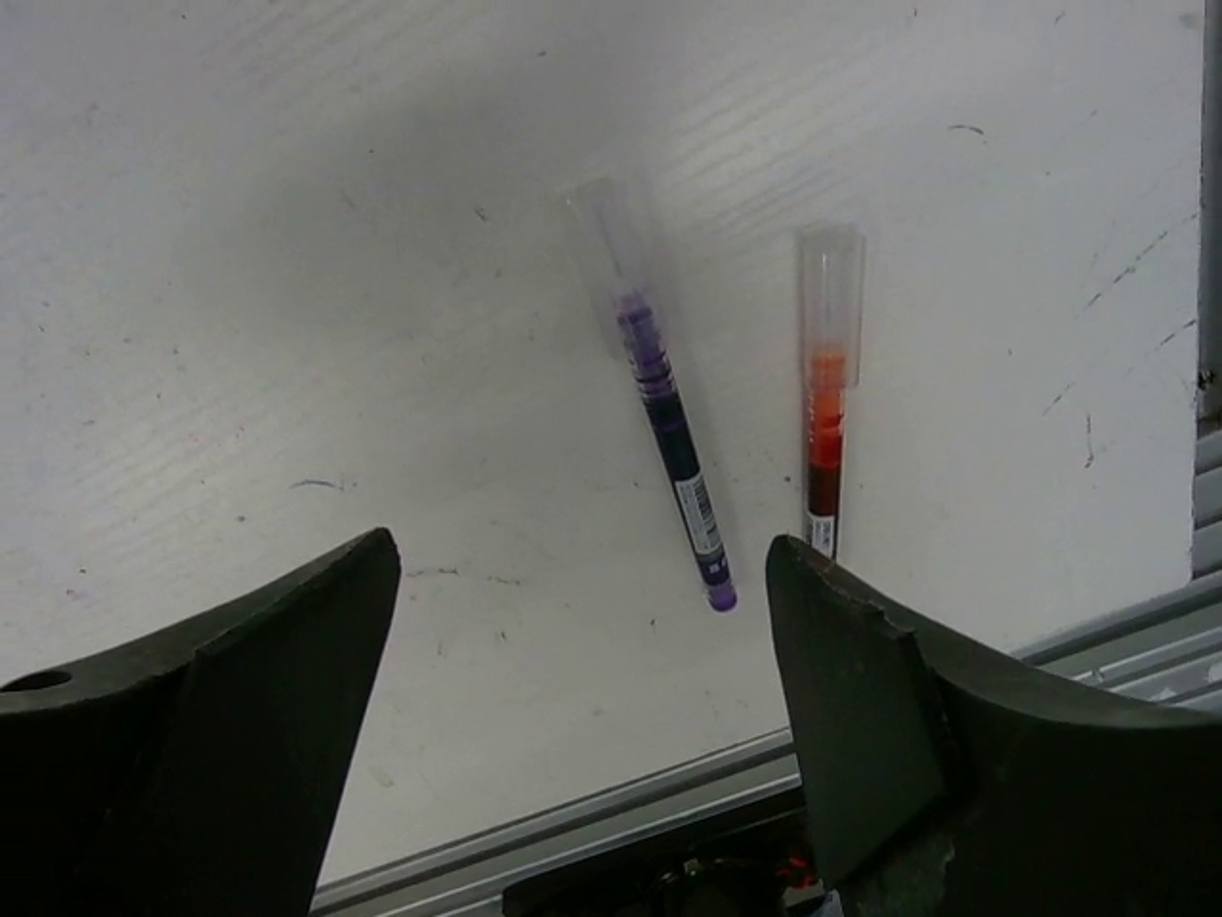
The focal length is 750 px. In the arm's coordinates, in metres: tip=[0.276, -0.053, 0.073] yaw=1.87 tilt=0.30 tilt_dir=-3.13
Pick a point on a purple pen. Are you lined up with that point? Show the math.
Purple pen: at (608, 253)
Going straight down, the gripper lands at: (568, 397)
Error right in the picture ≈ 0.010 m
Error up in the picture ≈ 0.040 m
Picture right, in the arm's axes = (cos(yaw), sin(yaw)) = (cos(1.87), sin(1.87)) = (-0.295, 0.956)
Picture up, in the arm's axes = (-sin(yaw), cos(yaw)) = (-0.956, -0.295)
Move = error right * picture right + error up * picture up = 0.010 * (-0.295, 0.956) + 0.040 * (-0.956, -0.295) = (-0.041, -0.002) m
Target = tip + move = (0.276, -0.053) + (-0.041, -0.002) = (0.235, -0.055) m
Distance to move = sqrt((-0.041)^2 + (-0.002)^2) = 0.041 m
Lined up (within 0.02 m)? 0.041 >= 0.02, so no
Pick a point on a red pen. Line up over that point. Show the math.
Red pen: at (829, 247)
Going straight down, the gripper lands at: (568, 397)
Error right in the picture ≈ 0.065 m
Error up in the picture ≈ 0.040 m
Picture right, in the arm's axes = (cos(yaw), sin(yaw)) = (cos(1.87), sin(1.87)) = (-0.295, 0.956)
Picture up, in the arm's axes = (-sin(yaw), cos(yaw)) = (-0.956, -0.295)
Move = error right * picture right + error up * picture up = 0.065 * (-0.295, 0.956) + 0.040 * (-0.956, -0.295) = (-0.057, 0.050) m
Target = tip + move = (0.276, -0.053) + (-0.057, 0.050) = (0.219, -0.003) m
Distance to move = sqrt((-0.057)^2 + 0.050^2) = 0.076 m
Lined up already (within 0.02 m)? 0.076 >= 0.02, so no
